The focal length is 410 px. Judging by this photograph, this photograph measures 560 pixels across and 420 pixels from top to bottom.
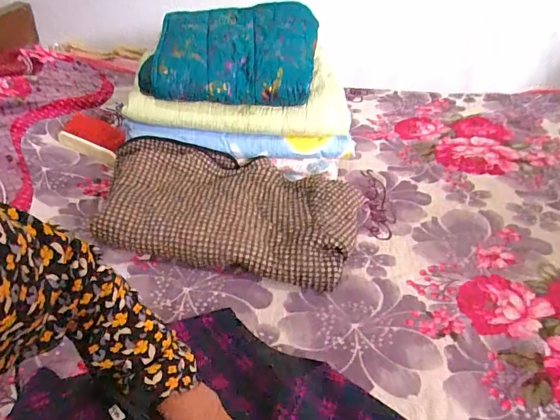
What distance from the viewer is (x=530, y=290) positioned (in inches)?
30.06

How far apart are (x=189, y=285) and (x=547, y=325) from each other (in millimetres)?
569

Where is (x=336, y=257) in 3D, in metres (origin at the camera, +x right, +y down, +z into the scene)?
(0.089, 0.078, 0.693)

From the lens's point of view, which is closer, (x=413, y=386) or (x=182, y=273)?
(x=413, y=386)

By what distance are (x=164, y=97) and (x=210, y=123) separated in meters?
0.111

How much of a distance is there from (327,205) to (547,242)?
443 mm

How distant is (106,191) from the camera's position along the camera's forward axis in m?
0.853

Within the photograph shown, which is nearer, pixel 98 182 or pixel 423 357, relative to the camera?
pixel 423 357

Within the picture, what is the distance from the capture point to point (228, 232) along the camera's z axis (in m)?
0.703

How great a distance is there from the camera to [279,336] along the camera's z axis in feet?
2.107

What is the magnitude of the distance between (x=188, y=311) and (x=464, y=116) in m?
1.009

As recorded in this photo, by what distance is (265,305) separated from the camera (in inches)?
26.80

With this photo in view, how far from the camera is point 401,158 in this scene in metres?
1.067

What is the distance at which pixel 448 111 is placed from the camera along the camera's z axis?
1.286 metres

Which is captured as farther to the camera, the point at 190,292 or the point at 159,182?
the point at 159,182

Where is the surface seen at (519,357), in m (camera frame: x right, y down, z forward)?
(0.345, 0.215, 0.651)

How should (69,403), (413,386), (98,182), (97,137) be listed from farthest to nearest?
(97,137) → (98,182) → (413,386) → (69,403)

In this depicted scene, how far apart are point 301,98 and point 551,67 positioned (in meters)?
0.903

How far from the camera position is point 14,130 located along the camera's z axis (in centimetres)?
92.8

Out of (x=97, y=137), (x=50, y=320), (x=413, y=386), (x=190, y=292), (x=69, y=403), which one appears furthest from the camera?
(x=97, y=137)

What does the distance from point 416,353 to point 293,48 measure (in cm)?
59.5

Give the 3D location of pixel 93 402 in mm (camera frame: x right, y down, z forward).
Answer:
(-236, 243, 494)

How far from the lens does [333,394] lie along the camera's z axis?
0.535 metres
